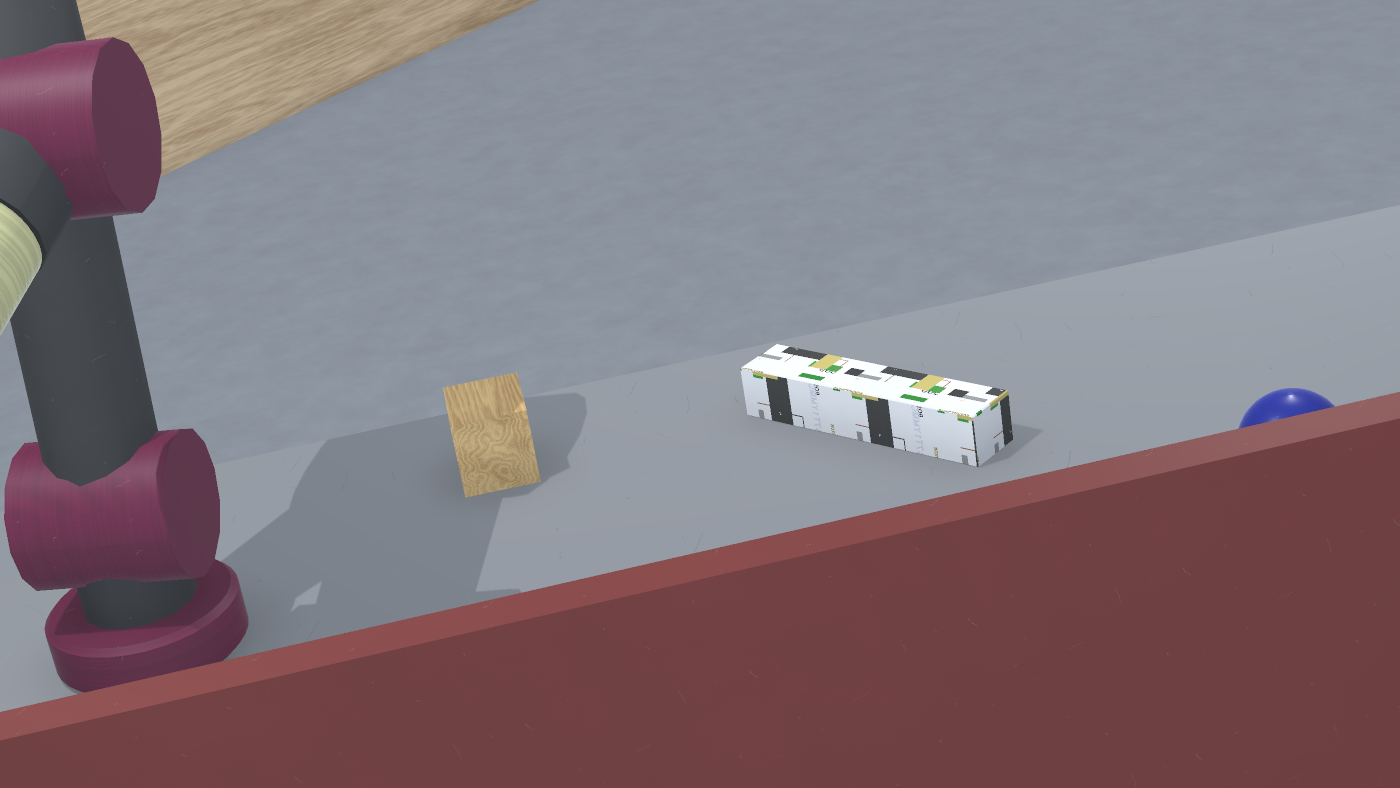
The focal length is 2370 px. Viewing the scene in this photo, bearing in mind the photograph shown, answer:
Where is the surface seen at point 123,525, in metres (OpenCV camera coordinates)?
(-0.339, 0.077, 1.394)

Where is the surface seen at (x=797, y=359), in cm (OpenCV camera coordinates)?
(6.7, -2.4, 163.7)

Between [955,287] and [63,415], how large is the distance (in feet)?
7.65

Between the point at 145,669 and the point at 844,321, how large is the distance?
219.8cm

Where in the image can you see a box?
[878,404]

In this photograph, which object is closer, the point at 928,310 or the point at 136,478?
the point at 136,478

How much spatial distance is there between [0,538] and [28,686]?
222 mm

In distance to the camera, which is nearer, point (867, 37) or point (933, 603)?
point (933, 603)

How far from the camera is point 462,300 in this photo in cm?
382.9

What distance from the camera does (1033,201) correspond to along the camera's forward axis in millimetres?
3850

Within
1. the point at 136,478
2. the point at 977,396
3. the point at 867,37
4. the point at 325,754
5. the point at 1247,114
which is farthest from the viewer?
the point at 867,37

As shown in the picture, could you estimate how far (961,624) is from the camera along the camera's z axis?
0.89 metres

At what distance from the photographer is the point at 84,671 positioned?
4.682ft

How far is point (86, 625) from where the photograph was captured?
4.750 ft

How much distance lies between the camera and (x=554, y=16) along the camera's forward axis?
5.25 m

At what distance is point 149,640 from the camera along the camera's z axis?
1.42 metres

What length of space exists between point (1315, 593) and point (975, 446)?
621mm

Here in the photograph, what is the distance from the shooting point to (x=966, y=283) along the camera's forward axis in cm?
359.1
